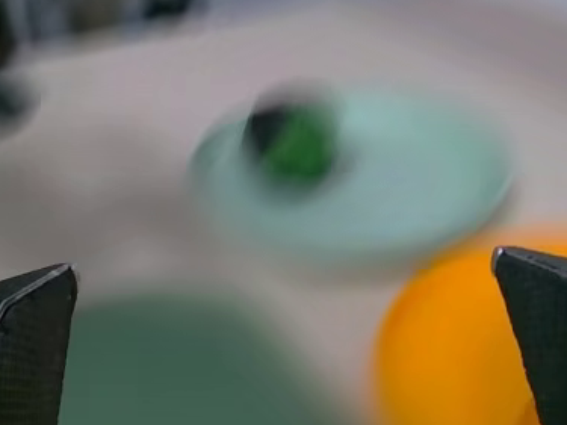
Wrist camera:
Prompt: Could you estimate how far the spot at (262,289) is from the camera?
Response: That's 0.320 meters.

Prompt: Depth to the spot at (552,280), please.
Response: About 0.088 meters.

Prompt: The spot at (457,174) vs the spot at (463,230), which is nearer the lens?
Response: Should be the spot at (463,230).

